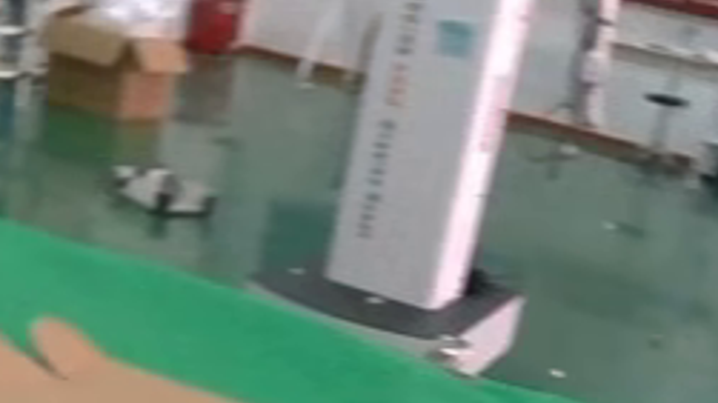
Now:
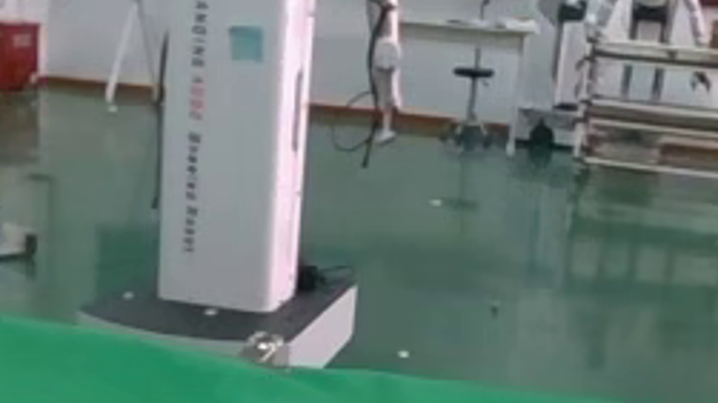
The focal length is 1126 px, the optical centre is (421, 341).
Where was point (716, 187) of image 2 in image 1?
out of view
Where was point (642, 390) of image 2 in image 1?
out of view
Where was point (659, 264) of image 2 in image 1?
out of view
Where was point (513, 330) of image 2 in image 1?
[669, 367]
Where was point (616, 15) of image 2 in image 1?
out of view
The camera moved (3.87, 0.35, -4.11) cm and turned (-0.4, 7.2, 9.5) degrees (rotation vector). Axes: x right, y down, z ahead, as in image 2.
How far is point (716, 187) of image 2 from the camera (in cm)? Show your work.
In image 1: out of view, so can't triangulate
Depth: about 639.7 cm
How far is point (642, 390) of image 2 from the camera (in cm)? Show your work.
In image 1: out of view, so can't triangulate
Depth: about 331.5 cm
